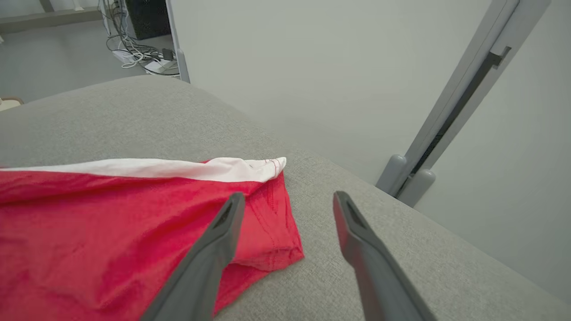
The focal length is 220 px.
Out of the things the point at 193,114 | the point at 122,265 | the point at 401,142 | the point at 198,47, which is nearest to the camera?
the point at 122,265

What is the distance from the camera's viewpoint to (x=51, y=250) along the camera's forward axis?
13.7 cm

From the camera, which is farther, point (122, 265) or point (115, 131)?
point (115, 131)

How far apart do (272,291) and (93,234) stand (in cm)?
13.1

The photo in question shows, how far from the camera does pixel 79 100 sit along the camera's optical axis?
380 mm

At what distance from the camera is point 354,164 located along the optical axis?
2.247 feet

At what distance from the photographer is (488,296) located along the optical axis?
0.172 m

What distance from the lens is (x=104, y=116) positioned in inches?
13.57

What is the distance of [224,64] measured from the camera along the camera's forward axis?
2.831ft

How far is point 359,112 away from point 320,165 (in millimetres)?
375

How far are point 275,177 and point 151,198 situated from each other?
0.370 feet

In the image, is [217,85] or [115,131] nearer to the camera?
[115,131]

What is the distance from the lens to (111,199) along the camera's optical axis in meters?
0.177

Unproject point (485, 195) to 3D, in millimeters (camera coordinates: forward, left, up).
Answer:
(489, -445, -38)

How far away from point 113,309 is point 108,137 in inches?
10.32

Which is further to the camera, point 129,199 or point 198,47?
point 198,47

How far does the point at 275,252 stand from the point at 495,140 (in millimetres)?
521

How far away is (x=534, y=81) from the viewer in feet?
1.194

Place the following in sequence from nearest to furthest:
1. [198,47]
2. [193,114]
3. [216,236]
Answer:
[216,236], [193,114], [198,47]

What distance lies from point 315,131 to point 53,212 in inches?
25.65

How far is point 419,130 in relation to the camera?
1.721 ft

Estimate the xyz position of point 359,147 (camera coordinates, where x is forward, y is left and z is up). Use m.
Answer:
(0.649, -0.212, 0.090)

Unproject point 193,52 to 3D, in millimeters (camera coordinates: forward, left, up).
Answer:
(958, 404, 550)
